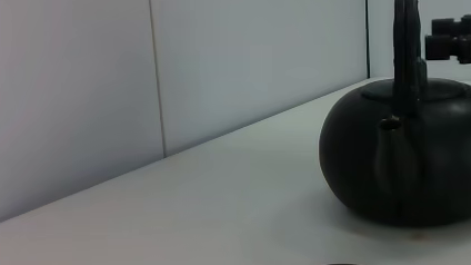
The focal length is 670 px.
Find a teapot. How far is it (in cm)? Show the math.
Pixel: (417, 149)
Endpoints: (329, 183), (463, 84)
Apparent size = √((463 - 329)² + (183 - 84)²) = 167 px
True size ≈ 11.4 cm
Distance = focal length × true size / apparent size = 670 × 11.4 / 167 = 45.7 cm
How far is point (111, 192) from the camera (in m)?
0.578
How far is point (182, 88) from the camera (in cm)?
68.6
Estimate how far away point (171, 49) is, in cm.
66.7
